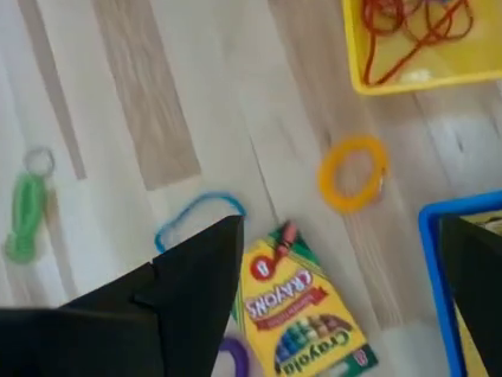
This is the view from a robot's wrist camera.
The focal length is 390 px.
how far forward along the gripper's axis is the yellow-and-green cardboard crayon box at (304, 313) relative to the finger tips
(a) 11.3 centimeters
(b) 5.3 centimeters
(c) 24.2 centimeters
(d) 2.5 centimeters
a
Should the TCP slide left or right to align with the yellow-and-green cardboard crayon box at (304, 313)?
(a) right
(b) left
b
